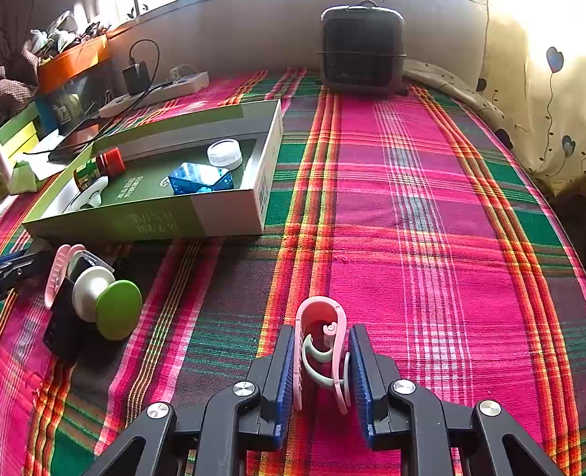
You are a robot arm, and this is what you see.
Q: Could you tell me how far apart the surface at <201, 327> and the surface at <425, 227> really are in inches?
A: 5.7 inches
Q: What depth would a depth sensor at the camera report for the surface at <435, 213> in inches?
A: 6.9 inches
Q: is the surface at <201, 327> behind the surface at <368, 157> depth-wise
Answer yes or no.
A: No
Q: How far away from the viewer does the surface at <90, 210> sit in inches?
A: 6.5 inches
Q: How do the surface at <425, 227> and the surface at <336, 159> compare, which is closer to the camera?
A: The surface at <425, 227>
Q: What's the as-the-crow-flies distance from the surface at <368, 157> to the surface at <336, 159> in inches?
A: 1.1 inches
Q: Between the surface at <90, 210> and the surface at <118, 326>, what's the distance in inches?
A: 3.6 inches
